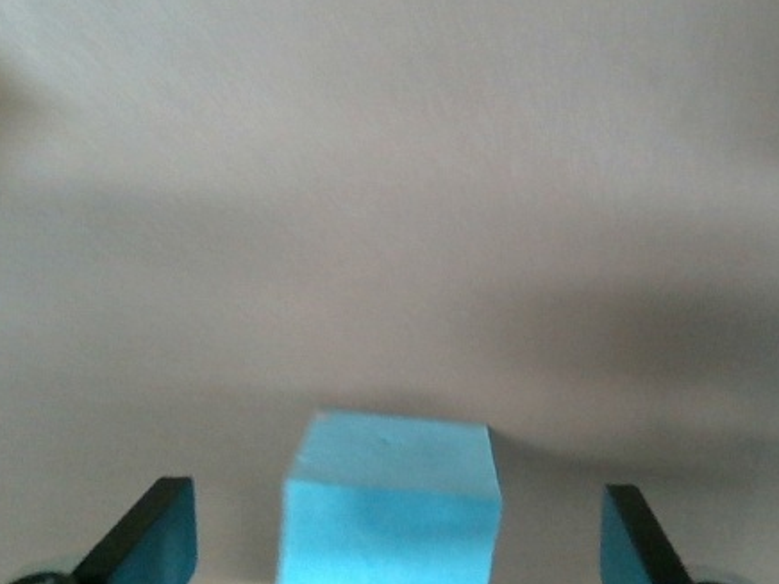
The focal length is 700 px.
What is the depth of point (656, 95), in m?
0.235
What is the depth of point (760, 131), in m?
0.238
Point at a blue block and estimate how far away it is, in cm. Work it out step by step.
Pixel: (392, 499)
Edge pixels: (283, 538), (489, 560)
Size in pixels = sqrt((489 - 283)^2 + (560 - 538)^2) = 207 px
True size ≈ 5.8 cm
Distance = focal length * true size / size in pixels = 700 * 5.8 / 207 = 19.6 cm
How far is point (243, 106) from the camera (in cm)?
23.1
